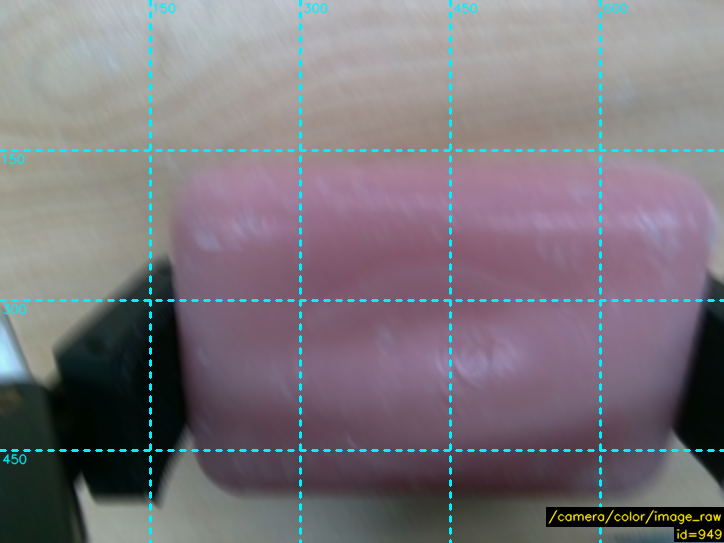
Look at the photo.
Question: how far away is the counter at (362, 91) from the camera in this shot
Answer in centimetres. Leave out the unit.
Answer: 8.7

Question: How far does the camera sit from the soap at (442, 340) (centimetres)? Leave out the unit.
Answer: 6.5

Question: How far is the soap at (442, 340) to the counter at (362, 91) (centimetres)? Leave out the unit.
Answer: 4.7

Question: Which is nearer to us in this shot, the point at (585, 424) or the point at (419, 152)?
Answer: point at (585, 424)

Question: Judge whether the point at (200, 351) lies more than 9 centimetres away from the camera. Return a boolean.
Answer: false

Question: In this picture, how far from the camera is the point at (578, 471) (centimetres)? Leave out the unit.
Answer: 7.1

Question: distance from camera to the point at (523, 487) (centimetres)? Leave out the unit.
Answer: 7.2

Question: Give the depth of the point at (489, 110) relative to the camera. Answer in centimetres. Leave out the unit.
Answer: 8.7

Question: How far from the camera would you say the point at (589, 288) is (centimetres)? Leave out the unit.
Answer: 6.2

